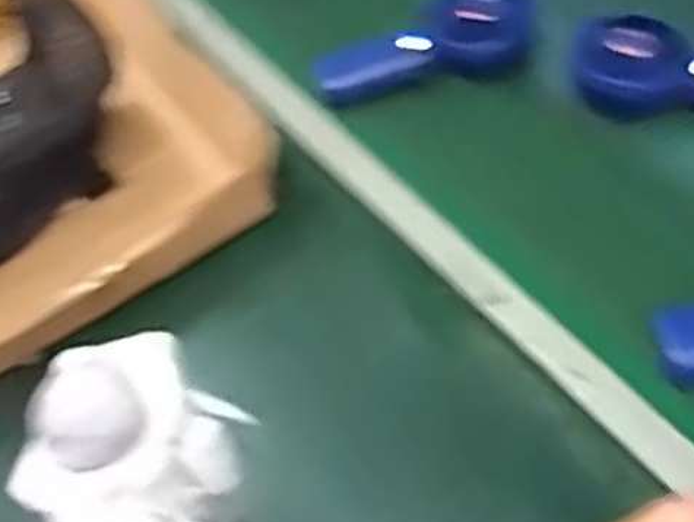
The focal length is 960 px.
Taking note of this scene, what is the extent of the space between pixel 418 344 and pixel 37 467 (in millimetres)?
234

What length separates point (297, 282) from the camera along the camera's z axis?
24.69 inches

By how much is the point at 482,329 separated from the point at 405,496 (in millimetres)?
107

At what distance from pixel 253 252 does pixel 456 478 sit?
212 millimetres

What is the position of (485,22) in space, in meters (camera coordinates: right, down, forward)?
(0.108, -0.185, 0.736)

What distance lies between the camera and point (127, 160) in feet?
2.403

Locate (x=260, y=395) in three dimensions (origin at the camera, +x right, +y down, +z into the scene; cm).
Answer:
(-5.1, 8.0, 58.7)

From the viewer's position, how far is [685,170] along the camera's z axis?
27.60 inches

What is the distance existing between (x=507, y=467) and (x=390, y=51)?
0.356 meters

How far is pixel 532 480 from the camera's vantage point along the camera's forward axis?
52.4 centimetres

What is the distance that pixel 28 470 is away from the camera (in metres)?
0.429

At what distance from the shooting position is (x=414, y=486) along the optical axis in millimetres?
542

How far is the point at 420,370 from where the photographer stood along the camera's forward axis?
57.1 centimetres

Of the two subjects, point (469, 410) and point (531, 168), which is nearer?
point (469, 410)

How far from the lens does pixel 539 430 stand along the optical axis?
536 millimetres

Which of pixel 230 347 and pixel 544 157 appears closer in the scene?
pixel 230 347

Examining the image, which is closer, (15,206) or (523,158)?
(15,206)

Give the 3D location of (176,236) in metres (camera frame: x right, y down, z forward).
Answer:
(-0.107, -0.016, 0.617)

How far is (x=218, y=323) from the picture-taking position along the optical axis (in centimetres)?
62.6

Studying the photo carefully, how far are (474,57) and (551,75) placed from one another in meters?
0.061

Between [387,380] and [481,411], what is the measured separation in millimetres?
59

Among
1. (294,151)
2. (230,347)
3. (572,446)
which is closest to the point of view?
(572,446)

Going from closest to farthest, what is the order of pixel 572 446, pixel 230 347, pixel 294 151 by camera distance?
pixel 572 446 → pixel 230 347 → pixel 294 151
